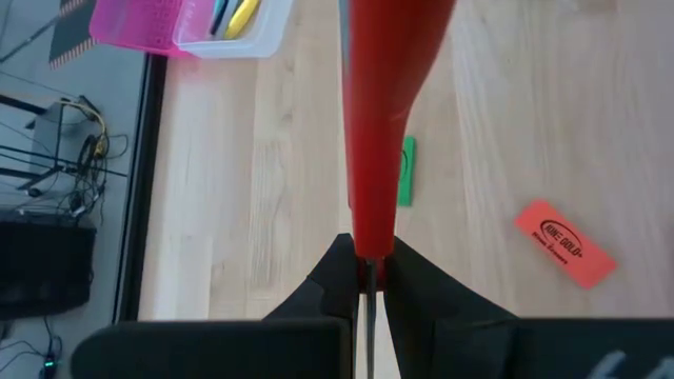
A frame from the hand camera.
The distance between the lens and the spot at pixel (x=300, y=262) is 27 cm.
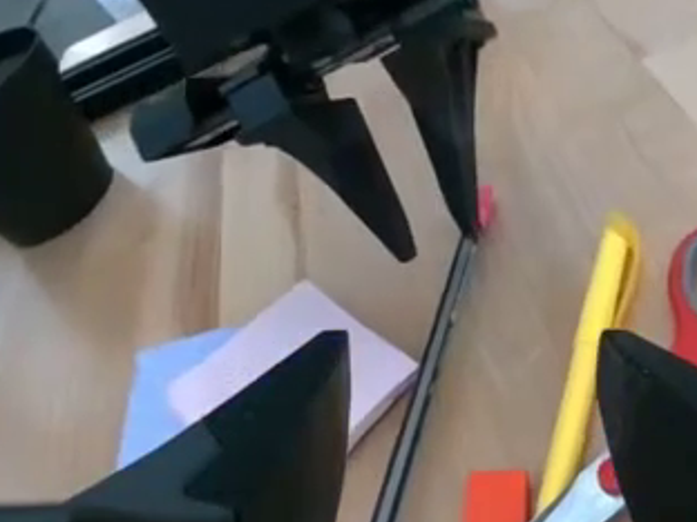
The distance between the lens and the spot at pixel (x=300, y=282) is 34 cm.
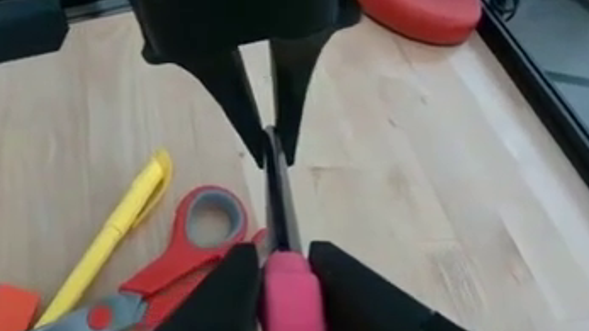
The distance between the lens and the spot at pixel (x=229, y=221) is 31 cm.
